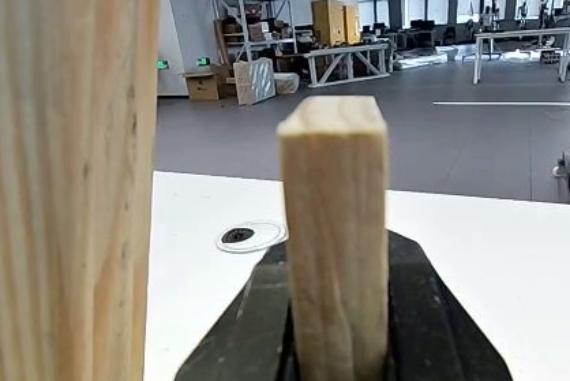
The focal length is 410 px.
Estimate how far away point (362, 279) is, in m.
0.056
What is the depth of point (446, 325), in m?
0.060
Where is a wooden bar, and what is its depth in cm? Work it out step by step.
Location: (333, 171)
Endpoints: (292, 311), (387, 311)
Span in pixels = 387 - 292 = 95 px
Actual span: about 1.3 cm
Depth = focal length * actual span / span in pixels = 410 * 1.3 / 95 = 5.6 cm
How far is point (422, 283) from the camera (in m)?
0.068
